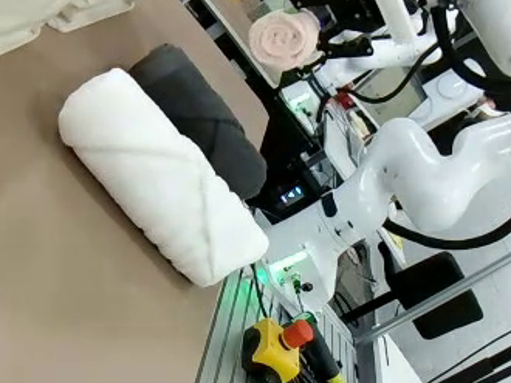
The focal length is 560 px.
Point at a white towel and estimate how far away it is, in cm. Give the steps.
Location: (152, 169)
Endpoints: (81, 88), (238, 268)
Apparent size = sqrt((238 - 81)^2 + (268 - 88)^2) = 239 px
Real size: about 20.8 cm
Depth = focal length * real size / apparent size = 560 * 20.8 / 239 = 48.7 cm
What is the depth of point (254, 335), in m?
0.859
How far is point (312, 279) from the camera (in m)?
1.069
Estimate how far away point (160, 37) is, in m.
0.814
